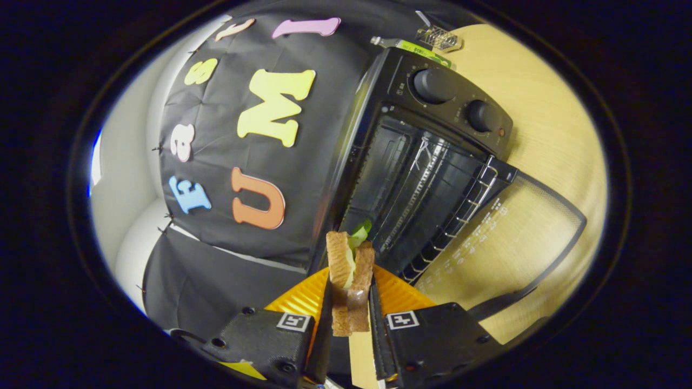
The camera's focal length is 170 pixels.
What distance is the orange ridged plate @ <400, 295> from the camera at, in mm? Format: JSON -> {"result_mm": 85}
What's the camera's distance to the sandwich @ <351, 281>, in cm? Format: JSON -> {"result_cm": 10.1}
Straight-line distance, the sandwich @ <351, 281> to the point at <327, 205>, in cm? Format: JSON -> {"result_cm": 8.6}
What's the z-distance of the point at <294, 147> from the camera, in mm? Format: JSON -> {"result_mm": 590}
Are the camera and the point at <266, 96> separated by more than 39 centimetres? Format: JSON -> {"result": true}
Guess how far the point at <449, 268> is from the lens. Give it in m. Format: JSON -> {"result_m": 0.204}
